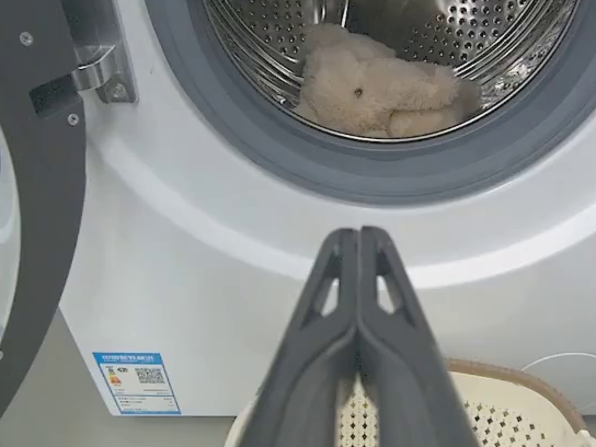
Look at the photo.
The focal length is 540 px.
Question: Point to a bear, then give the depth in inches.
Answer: column 380, row 94, 21.3 inches

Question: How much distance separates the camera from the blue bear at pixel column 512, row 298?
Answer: No blue bear in view, so I can't say.

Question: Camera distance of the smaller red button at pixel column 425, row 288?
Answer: I can't tell, because I don't see any smaller red button.

